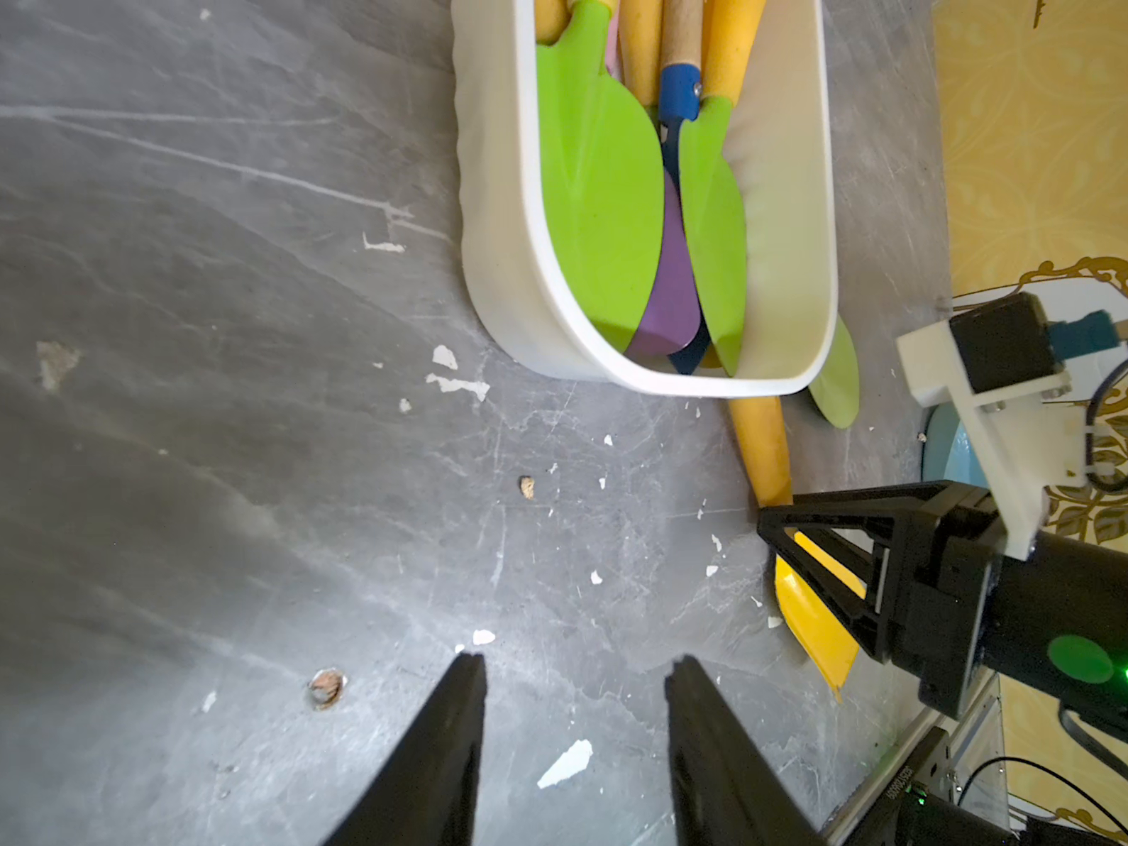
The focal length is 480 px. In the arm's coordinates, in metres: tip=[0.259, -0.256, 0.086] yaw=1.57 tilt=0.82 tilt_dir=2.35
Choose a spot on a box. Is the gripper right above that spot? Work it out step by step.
Box: pixel (495, 257)
Going straight down, the gripper lands at: (418, 590)
Error right in the image ≈ 0.006 m
Error up in the image ≈ 0.095 m
Image right, in the arm's axes = (cos(yaw), sin(yaw)) = (cos(1.57), sin(1.57)) = (0.001, 1.000)
Image up, in the arm's axes = (-sin(yaw), cos(yaw)) = (-1.000, 0.001)
Move = error right × image right + error up × image up = 0.006 × (0.001, 1.000) + 0.095 × (-1.000, 0.001) = (-0.095, 0.006) m
New position = tip + move = (0.259, -0.256) + (-0.095, 0.006) = (0.164, -0.250) m
Length of the move = √((-0.095)² + 0.006²) = 0.095 m
Lined up (within 0.02 m)? 0.095 ≥ 0.02, so no
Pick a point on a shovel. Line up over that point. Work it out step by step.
Shovel: pixel (814, 627)
Going straight down, the gripper lands at: (418, 590)
Error right in the image ≈ 0.240 m
Error up in the image ≈ -0.058 m
Image right, in the arm's axes = (cos(yaw), sin(yaw)) = (cos(1.57), sin(1.57)) = (0.001, 1.000)
Image up, in the arm's axes = (-sin(yaw), cos(yaw)) = (-1.000, 0.001)
Move = error right × image right + error up × image up = 0.240 × (0.001, 1.000) + (-0.058) × (-1.000, 0.001) = (0.058, 0.240) m
New position = tip + move = (0.259, -0.256) + (0.058, 0.240) = (0.317, -0.016) m
Length of the move = √(0.058² + 0.240²) = 0.247 m
Lined up before moving (within 0.02 m)? 0.247 ≥ 0.02, so no
